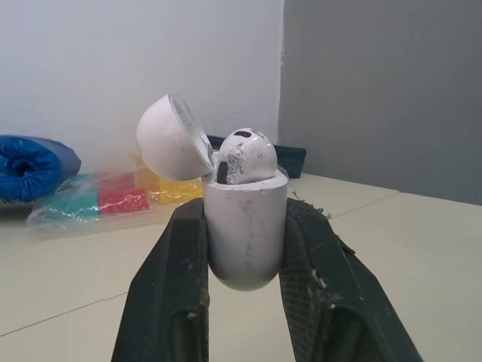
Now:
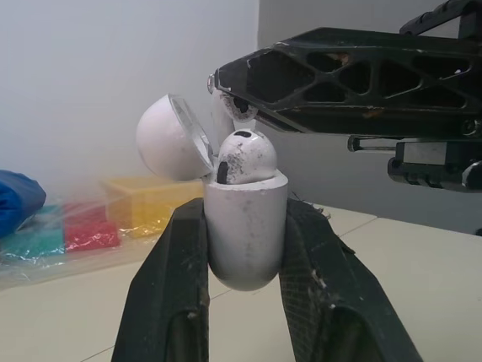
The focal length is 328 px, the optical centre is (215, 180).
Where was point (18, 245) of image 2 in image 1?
[59, 202]
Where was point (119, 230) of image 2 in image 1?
[148, 193]
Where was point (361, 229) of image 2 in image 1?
[381, 203]
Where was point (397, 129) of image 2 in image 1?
moved
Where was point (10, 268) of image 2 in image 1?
[53, 221]
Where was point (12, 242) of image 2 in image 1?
[53, 200]
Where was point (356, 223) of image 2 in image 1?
[376, 197]
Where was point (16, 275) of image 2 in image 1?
[58, 227]
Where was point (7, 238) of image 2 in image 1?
[48, 196]
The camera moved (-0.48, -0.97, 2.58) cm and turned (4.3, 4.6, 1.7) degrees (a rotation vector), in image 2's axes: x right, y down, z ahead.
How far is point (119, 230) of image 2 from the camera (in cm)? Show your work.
Match in image 1: (148, 193)
Lens distortion: small
Corrected for the turn = (148, 193) rotated by (-4.3, -4.6, -1.7) degrees = (120, 221)
Disparity in y = 221 - 230 = -9 px, too small to triangulate
Depth: about 47.2 cm
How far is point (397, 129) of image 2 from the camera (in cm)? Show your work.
Match in image 1: it moved, so can't triangulate
Depth: about 8.2 cm
